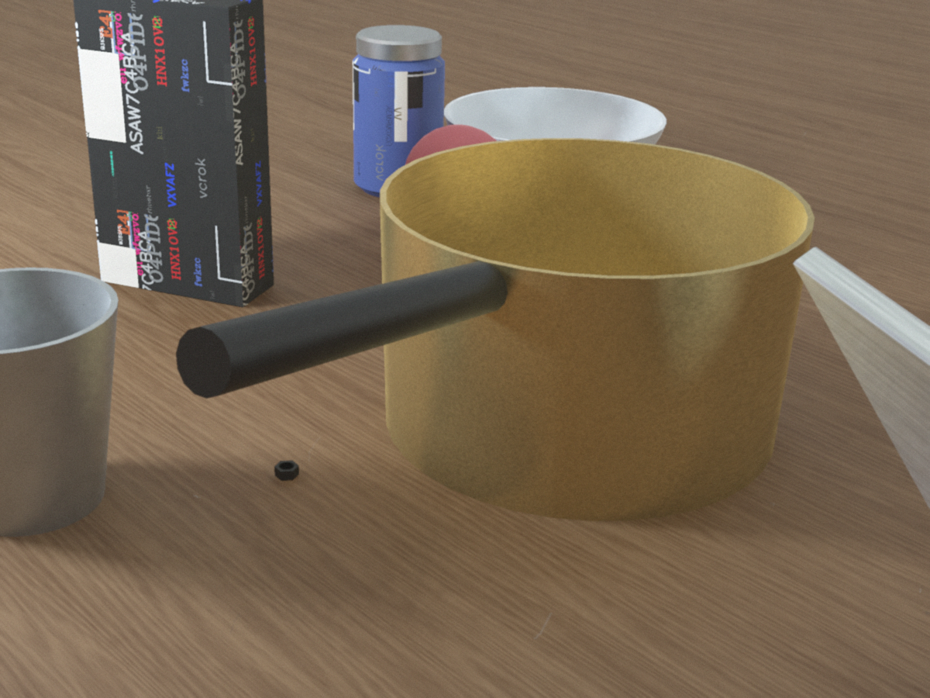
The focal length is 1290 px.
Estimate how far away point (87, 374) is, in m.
0.520
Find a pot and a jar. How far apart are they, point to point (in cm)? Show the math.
Pot: at (558, 346), depth ≈ 52.6 cm
Jar: at (394, 98), depth ≈ 91.0 cm
Offset in the image plane ≈ 19.6 cm
Depth offset = 91.0 − 52.6 = 38.4 cm
Total distance = √(offset in the image plane² + depth offset²) = √(19.6² + 38.4²) = 43.1 cm
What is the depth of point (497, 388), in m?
0.545
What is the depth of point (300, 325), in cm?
41.1
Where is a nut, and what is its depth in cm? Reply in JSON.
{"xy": [286, 470], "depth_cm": 58.4}
